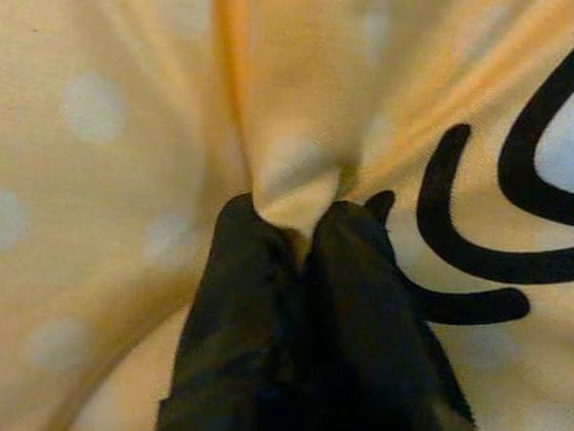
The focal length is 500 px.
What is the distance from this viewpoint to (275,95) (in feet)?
0.261

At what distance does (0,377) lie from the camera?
0.312 ft

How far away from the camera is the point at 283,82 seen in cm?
7.9

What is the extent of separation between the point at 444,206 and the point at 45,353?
7.9 centimetres

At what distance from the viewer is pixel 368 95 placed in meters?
0.086

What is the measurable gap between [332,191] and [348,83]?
0.059ft

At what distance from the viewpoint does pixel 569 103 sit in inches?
3.49

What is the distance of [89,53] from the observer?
80mm

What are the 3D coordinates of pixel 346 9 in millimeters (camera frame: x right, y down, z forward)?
(9, -32, 76)

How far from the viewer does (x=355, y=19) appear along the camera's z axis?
7.8 centimetres

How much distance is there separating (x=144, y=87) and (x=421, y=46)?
0.157 ft

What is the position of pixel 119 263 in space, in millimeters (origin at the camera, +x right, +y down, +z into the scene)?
(-31, 9, 91)

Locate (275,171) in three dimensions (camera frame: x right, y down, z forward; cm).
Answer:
(-0.2, -0.7, 7.9)

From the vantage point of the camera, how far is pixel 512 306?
3.85 inches

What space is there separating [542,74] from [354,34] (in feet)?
0.114

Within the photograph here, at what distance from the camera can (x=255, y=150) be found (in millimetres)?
81

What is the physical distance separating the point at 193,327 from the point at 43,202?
40mm
